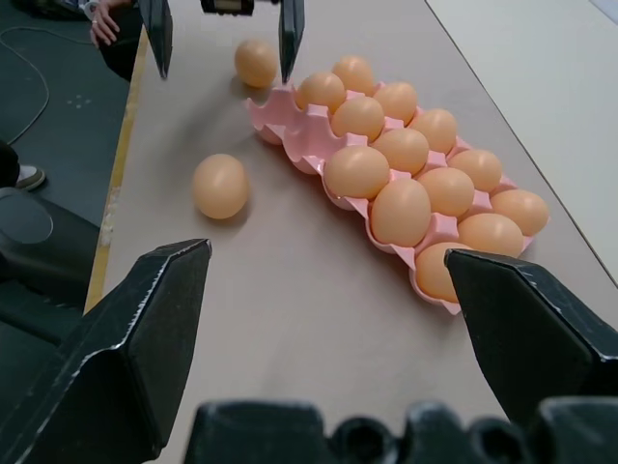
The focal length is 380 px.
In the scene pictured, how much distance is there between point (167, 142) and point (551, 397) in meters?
0.301

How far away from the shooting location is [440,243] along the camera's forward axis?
25.9cm

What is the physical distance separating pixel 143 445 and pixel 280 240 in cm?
20.4

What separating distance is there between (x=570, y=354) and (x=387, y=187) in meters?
0.205

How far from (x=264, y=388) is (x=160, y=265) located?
0.156 meters

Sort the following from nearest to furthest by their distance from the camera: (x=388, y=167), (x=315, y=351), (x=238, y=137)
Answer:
(x=315, y=351), (x=388, y=167), (x=238, y=137)

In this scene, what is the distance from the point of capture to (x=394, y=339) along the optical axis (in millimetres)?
237

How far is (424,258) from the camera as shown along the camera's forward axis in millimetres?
245

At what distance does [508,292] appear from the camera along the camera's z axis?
0.075m

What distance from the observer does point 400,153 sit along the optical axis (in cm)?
28.2

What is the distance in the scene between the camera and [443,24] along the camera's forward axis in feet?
1.745

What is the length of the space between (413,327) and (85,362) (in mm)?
221

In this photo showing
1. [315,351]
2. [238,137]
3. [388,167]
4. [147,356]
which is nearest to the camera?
[147,356]

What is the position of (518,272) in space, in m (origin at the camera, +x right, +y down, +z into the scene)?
(0.041, 0.008, 0.073)

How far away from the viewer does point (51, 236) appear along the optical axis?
395 mm

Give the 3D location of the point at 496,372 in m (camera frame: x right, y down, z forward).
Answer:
(0.041, 0.030, 0.081)

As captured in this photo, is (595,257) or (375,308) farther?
(595,257)

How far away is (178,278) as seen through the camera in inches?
2.95

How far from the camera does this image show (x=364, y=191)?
258 millimetres

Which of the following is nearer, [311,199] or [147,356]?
[147,356]

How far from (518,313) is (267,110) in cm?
29.1

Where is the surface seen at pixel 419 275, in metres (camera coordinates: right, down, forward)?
(0.074, 0.028, 0.243)

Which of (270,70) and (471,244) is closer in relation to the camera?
(471,244)
